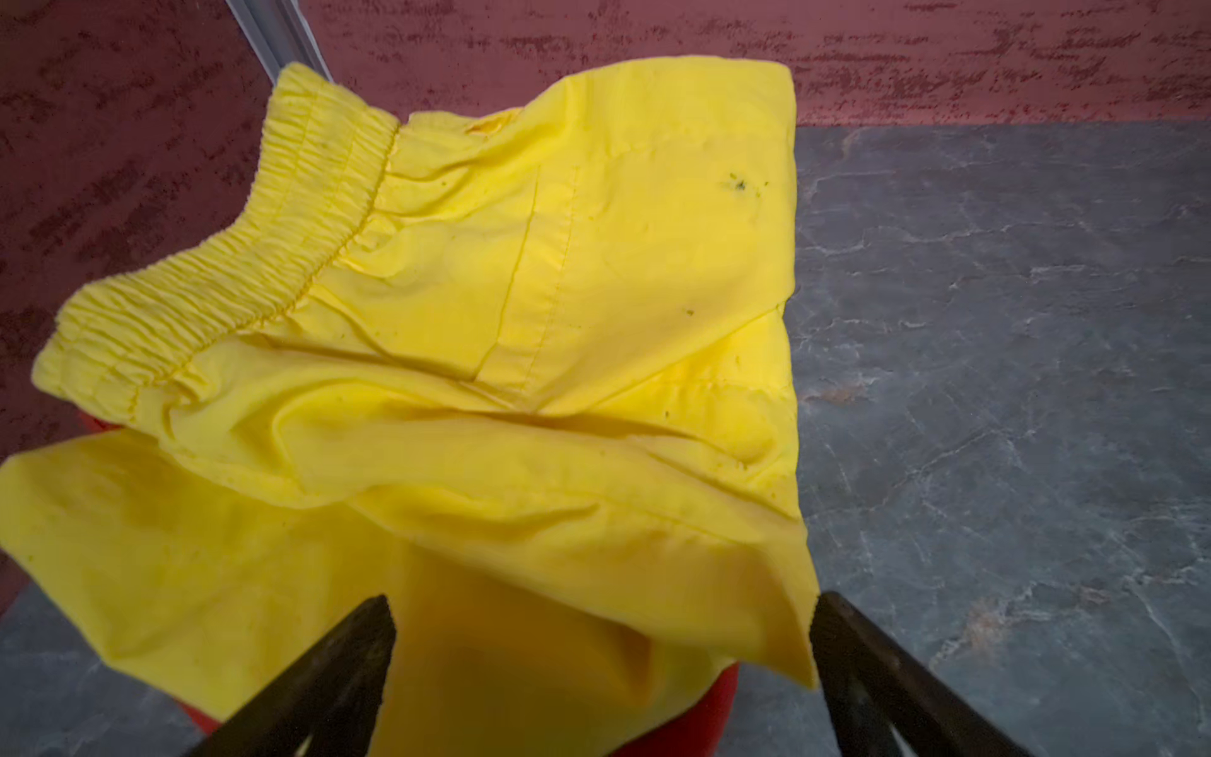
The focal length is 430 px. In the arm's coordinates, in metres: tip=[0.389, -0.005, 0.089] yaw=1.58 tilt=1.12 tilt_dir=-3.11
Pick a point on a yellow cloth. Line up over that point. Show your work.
Yellow cloth: pixel (448, 390)
Where the gripper would land: (603, 646)
Error right in the picture ≈ -0.054 m
Error up in the picture ≈ 0.074 m
Picture right, in the arm's axes = (cos(yaw), sin(yaw)) = (cos(1.58), sin(1.58)) = (-0.009, 1.000)
Picture up, in the arm's axes = (-sin(yaw), cos(yaw)) = (-1.000, -0.009)
Move = error right × picture right + error up × picture up = -0.054 × (-0.009, 1.000) + 0.074 × (-1.000, -0.009) = (-0.074, -0.055) m
Target = tip + move = (0.389, -0.005) + (-0.074, -0.055) = (0.315, -0.060) m
Distance to move = √((-0.074)² + (-0.055)²) = 0.092 m
Lined up before the move (within 0.02 m)? 0.092 ≥ 0.02, so no
